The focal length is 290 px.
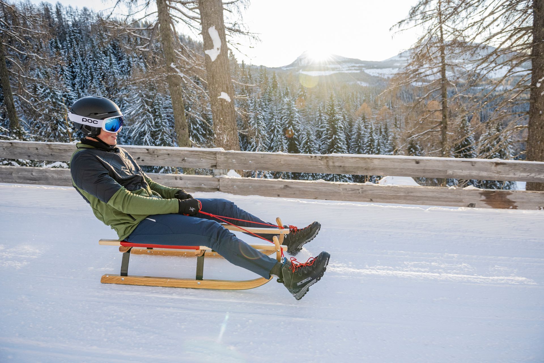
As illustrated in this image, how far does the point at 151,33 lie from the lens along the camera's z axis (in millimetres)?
8211

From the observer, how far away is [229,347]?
1801mm

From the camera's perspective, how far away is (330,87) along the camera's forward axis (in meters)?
56.5

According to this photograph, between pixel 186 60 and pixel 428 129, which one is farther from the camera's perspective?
pixel 428 129

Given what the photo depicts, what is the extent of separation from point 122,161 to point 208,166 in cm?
243

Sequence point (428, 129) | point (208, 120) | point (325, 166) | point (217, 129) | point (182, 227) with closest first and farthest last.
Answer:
1. point (182, 227)
2. point (325, 166)
3. point (217, 129)
4. point (428, 129)
5. point (208, 120)

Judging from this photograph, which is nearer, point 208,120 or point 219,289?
point 219,289

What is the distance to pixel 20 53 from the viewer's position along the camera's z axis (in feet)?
33.8

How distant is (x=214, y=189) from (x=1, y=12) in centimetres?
1056

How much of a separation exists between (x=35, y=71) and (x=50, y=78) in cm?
145

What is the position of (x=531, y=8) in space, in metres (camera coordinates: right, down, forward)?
(5.17, -3.44, 5.70)

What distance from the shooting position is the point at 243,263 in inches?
85.7

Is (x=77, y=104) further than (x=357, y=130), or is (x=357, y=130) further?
(x=357, y=130)

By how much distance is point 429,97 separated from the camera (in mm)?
10852

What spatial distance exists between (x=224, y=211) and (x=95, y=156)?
45.7 inches

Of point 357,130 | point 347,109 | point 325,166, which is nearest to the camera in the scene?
point 325,166

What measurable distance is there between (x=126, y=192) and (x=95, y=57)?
47927mm

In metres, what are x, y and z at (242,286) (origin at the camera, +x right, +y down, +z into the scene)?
(-0.23, 0.84, 2.30)

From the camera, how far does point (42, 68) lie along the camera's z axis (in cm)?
1170

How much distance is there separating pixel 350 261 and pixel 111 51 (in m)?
48.2

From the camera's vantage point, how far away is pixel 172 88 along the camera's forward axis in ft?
27.5

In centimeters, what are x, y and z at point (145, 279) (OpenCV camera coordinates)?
(-105, 81, 238)

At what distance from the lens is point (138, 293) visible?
2.30 metres
